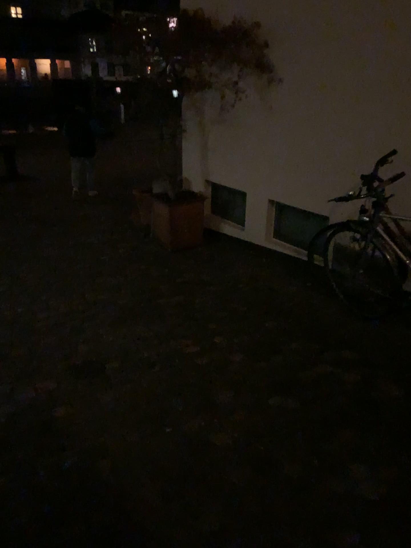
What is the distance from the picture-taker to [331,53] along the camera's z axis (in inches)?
136

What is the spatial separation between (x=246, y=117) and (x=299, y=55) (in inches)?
34.1

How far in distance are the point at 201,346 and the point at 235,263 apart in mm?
1740

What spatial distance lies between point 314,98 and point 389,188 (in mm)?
1129

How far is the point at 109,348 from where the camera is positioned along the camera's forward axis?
2824 mm

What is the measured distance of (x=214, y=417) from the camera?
2.16 m

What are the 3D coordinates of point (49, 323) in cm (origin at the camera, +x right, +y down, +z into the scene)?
(-109, 39, 319)

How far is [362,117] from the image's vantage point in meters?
3.33

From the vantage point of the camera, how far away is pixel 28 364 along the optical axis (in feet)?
8.71

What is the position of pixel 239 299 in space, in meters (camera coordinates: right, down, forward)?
(0.28, 0.25, 3.60)

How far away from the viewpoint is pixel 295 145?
13.0 feet

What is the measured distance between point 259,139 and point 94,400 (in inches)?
118

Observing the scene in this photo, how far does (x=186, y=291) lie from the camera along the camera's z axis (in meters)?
3.78

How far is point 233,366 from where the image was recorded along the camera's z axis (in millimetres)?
2629

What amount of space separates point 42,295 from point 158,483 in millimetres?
2337

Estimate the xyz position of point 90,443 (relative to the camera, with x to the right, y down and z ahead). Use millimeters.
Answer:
(-503, 768, 1991)

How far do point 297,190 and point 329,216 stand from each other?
0.43 metres

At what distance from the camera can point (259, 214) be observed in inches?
183
